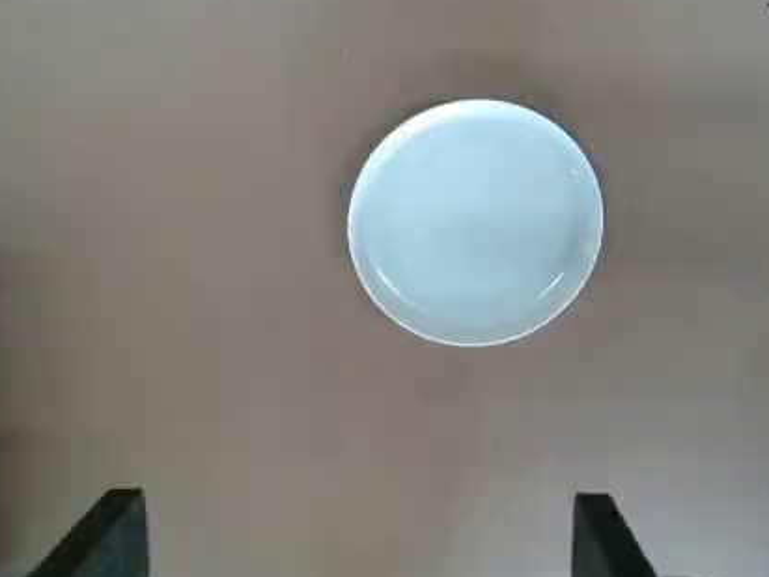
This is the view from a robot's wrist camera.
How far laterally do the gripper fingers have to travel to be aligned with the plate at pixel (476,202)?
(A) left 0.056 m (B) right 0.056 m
(B) right 0.056 m

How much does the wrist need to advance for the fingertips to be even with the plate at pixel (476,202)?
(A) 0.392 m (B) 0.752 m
(A) 0.392 m

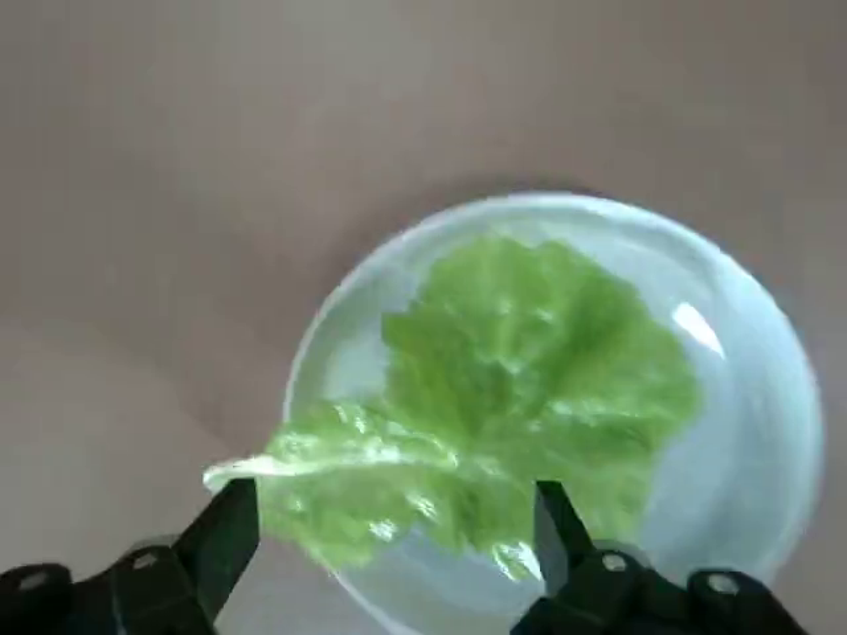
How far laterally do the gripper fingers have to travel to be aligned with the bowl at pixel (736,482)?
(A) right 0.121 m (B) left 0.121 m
(A) right 0.121 m

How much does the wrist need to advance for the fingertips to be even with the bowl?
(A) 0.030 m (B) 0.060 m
(A) 0.030 m

